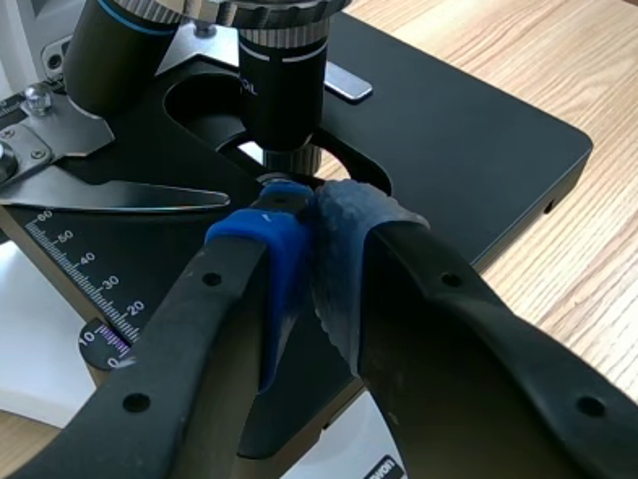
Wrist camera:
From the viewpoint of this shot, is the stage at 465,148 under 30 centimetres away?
yes

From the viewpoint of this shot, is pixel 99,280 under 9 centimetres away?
no

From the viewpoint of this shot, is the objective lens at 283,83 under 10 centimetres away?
no

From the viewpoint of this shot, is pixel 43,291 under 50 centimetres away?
yes

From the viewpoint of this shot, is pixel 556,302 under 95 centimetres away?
yes

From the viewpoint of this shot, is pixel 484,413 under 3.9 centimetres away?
no

